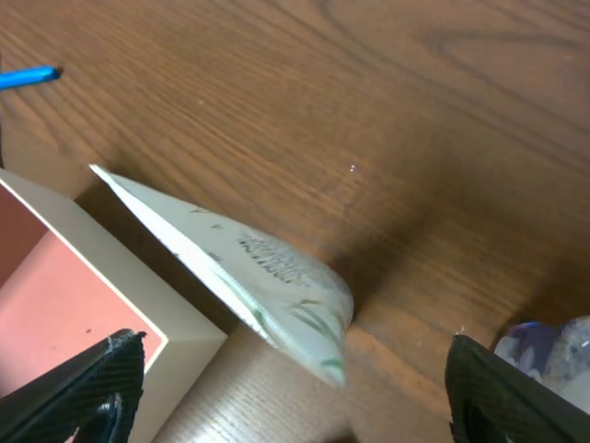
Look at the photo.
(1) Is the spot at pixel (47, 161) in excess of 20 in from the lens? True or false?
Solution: false
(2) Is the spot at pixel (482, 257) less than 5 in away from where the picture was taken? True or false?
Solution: false
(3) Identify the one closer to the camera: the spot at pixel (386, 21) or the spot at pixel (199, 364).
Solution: spot at pixel (199, 364)
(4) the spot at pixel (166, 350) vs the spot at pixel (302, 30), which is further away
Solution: spot at pixel (302, 30)
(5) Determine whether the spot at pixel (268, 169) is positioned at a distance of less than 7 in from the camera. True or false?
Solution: false
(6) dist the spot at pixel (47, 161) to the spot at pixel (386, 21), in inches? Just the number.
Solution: 12.9
